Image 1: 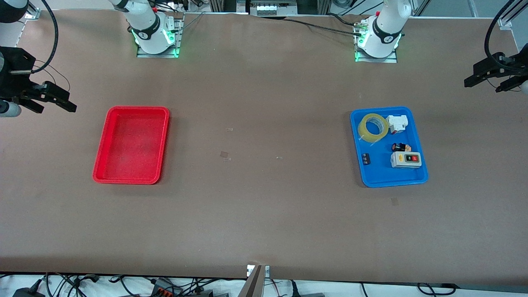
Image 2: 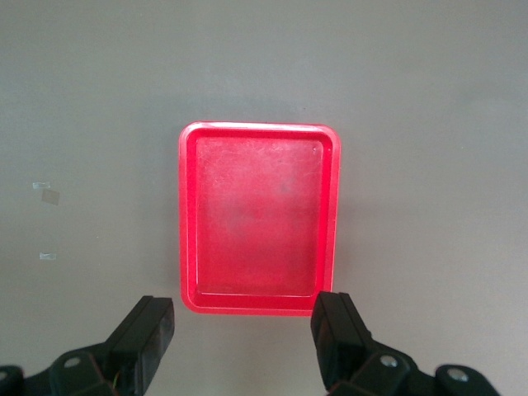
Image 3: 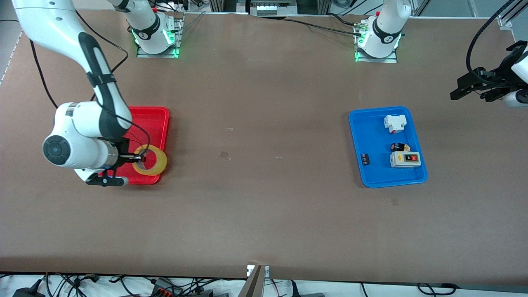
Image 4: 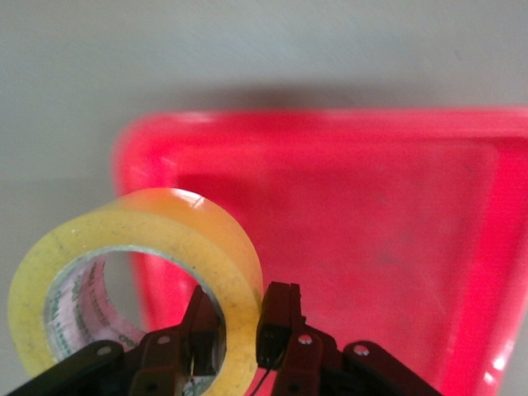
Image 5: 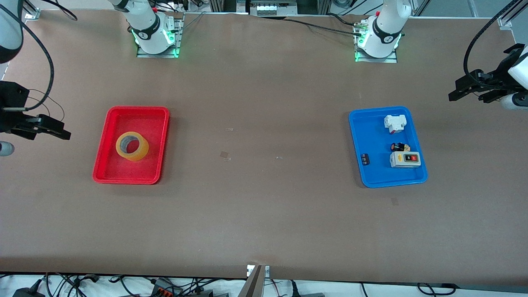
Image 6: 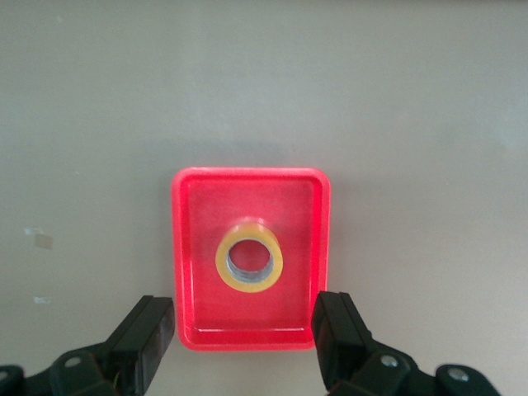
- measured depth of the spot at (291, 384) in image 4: 8 cm
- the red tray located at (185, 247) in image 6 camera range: 56 cm
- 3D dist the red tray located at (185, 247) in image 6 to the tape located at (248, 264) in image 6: 12 cm
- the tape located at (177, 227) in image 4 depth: 12 cm
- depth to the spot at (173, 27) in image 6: 51 cm
